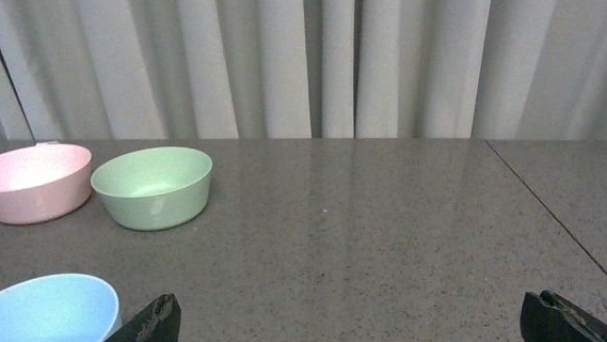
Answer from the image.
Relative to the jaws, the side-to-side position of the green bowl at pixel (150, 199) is 15 cm to the left.
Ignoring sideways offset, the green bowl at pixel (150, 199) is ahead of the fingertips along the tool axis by 26 cm.
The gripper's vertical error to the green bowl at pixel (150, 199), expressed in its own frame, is 12 cm down.
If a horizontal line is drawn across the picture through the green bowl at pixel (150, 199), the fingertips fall below it.
